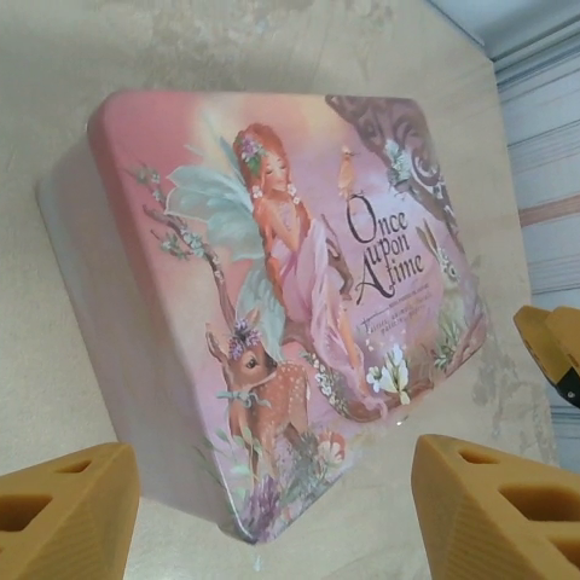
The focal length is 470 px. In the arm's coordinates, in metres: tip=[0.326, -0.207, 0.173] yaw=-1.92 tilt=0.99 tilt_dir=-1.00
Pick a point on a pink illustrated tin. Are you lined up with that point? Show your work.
Pink illustrated tin: pixel (270, 283)
Where the gripper would land if lowered straight down: (24, 434)
Gap right in the picture ≈ 0.064 m
Gap up in the picture ≈ 0.064 m
Picture right, in the arm's axes = (cos(yaw), sin(yaw)) = (cos(-1.92), sin(-1.92)) = (-0.342, -0.940)
Picture up, in the arm's axes = (-sin(yaw), cos(yaw)) = (0.940, -0.342)
Move = gap right * picture right + gap up * picture up = 0.064 * (-0.342, -0.940) + 0.064 * (0.940, -0.342) = (0.038, -0.082) m
Target = tip + move = (0.326, -0.207) + (0.038, -0.082) = (0.364, -0.289) m
Length of the move = sqrt(0.038^2 + (-0.082)^2) = 0.090 m
Lined up (within 0.02 m)? 0.090 >= 0.02, so no
